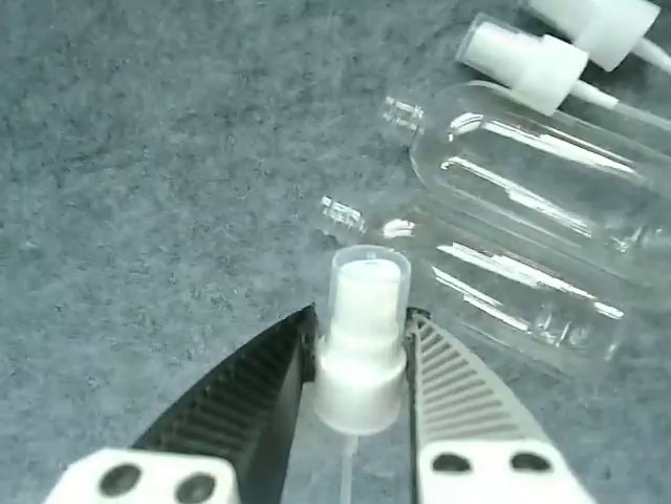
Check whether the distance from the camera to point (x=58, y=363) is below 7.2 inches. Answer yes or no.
no
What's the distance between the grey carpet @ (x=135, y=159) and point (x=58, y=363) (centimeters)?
~11.4 centimeters
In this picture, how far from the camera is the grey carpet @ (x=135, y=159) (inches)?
~8.5 inches
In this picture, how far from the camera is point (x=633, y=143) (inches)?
~7.0 inches
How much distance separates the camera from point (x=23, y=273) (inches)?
~9.4 inches
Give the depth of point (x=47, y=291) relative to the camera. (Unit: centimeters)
~23.7 centimeters
